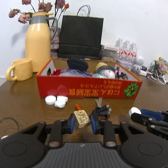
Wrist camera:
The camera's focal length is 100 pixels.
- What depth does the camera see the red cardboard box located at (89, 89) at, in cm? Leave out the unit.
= 26.3
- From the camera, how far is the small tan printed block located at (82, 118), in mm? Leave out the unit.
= 140
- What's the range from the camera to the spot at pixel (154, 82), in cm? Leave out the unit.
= 51.6
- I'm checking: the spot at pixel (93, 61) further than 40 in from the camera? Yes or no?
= no
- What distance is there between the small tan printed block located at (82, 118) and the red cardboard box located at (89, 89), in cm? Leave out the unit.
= 13.0
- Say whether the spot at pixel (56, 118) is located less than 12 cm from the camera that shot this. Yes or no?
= no
